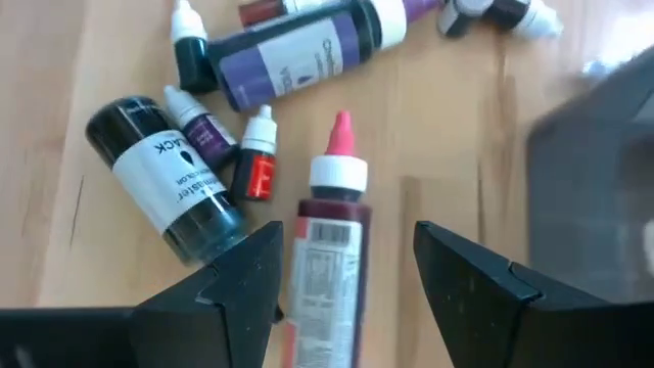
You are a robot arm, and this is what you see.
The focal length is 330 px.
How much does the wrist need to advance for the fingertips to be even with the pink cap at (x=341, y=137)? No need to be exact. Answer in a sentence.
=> Ignoring sideways offset, the pink cap at (x=341, y=137) is ahead of the fingertips along the gripper's axis by 6 cm.
